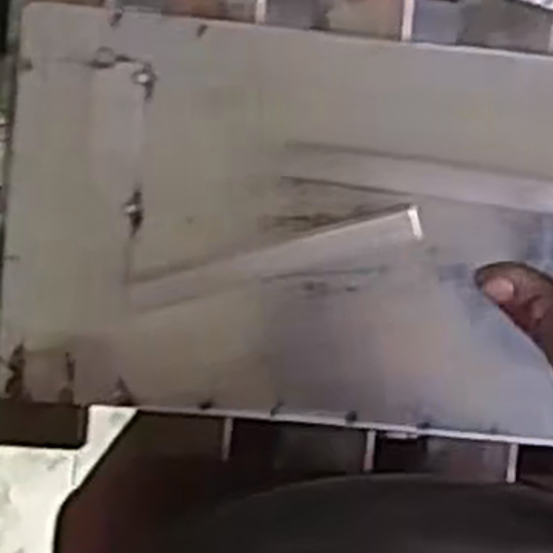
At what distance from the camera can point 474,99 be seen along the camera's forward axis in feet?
1.839

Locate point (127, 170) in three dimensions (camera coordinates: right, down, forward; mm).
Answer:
(-75, -54, 574)

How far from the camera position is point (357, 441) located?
0.587 m

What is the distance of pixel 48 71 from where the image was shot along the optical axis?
571mm

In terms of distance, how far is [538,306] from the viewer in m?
0.436

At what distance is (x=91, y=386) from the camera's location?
0.580 metres

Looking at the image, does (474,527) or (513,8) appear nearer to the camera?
(474,527)

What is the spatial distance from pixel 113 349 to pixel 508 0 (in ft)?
0.883

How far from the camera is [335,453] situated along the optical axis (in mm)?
587

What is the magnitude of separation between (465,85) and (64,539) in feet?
1.267

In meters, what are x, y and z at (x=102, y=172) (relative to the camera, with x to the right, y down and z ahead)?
(-0.088, -0.053, 0.573)

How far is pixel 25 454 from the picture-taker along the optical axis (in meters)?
1.482

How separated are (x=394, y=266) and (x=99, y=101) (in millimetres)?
172

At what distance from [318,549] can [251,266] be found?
17.3 centimetres

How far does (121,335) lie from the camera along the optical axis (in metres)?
0.579

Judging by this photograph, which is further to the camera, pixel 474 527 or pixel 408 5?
pixel 408 5

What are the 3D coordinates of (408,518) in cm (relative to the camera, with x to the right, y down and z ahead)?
(5.8, 10.7, 48.8)

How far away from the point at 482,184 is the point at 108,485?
325 mm

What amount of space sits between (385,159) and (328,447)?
15.4cm

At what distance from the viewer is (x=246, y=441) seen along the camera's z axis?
0.590 m
